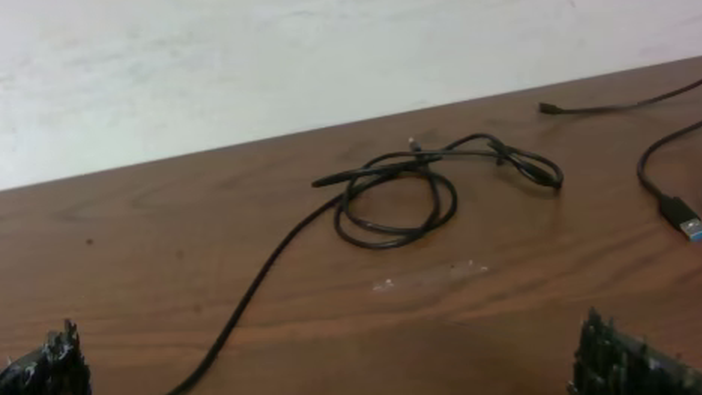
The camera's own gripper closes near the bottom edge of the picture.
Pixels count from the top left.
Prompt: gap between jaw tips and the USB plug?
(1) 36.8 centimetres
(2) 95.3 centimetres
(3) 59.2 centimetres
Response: 1

